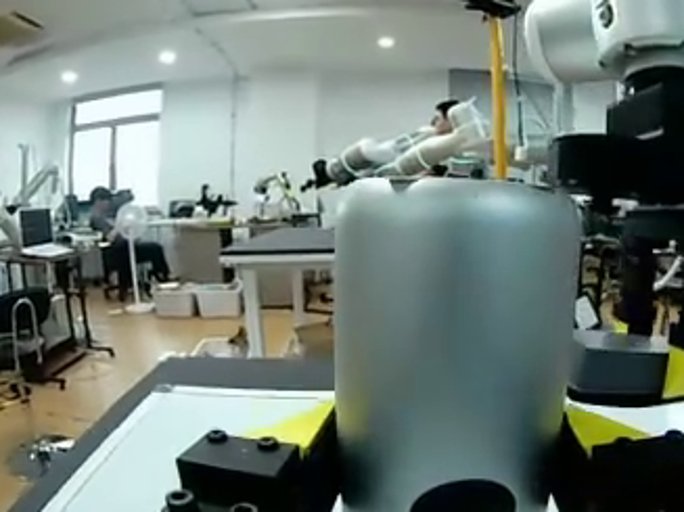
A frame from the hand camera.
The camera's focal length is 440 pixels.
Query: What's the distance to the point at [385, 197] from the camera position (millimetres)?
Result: Maybe 82 millimetres.
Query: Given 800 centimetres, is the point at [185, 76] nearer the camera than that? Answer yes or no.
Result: Yes
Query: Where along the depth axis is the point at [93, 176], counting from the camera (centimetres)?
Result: About 536.0 centimetres from the camera.
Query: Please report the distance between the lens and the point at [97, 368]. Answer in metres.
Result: The camera is 2.455 metres from the point at [97, 368].
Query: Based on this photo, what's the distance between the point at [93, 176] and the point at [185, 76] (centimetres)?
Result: approx 186.9 centimetres
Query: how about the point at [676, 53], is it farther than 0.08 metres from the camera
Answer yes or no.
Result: Yes
